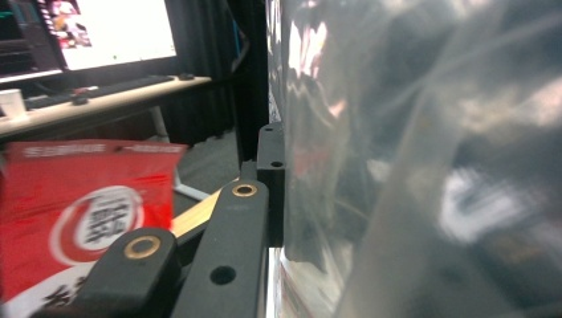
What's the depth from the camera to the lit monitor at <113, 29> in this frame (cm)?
The estimated depth of the lit monitor at <113, 29> from the camera is 145.4 cm.
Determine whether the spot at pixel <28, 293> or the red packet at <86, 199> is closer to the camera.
Weighing the spot at pixel <28, 293> against the red packet at <86, 199> for camera distance, the nearer is the spot at pixel <28, 293>.
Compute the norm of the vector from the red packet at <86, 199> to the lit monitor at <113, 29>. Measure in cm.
The red packet at <86, 199> and the lit monitor at <113, 29> are 157.8 cm apart.
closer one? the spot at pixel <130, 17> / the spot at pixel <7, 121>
Measured from the camera, the closer of the spot at pixel <130, 17> and the spot at pixel <7, 121> is the spot at pixel <7, 121>.
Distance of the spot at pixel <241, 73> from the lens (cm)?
From where the picture was taken, the spot at pixel <241, 73> is about 151.9 cm away.
